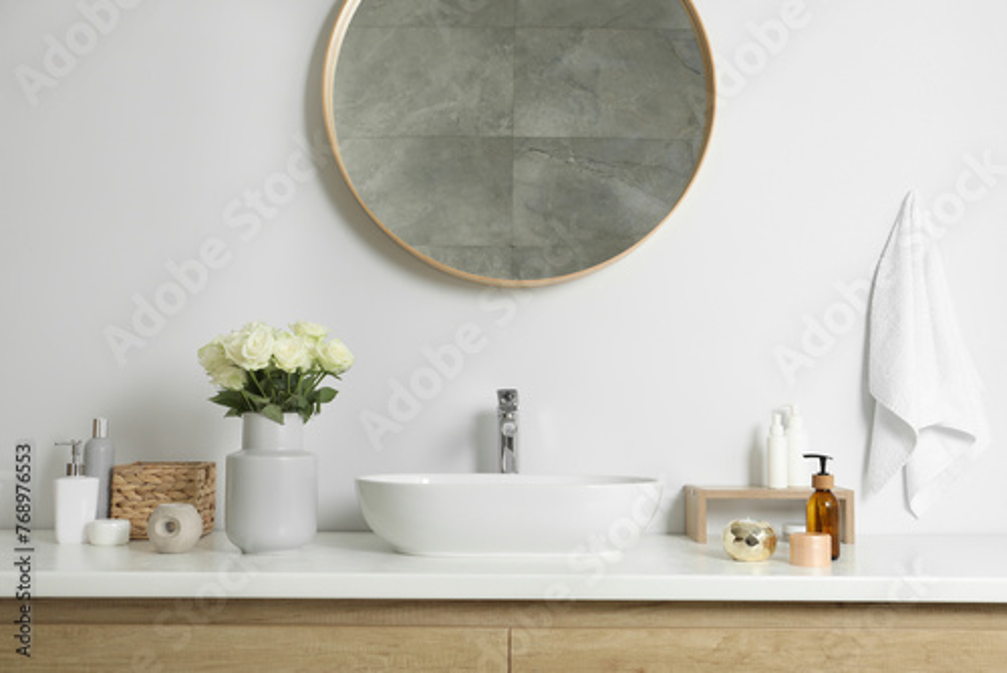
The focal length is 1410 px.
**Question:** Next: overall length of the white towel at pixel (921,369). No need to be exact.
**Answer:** 2 ft

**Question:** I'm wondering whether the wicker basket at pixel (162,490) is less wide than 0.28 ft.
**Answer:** no

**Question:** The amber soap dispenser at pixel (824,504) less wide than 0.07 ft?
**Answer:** no

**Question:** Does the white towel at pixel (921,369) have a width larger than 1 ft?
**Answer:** no

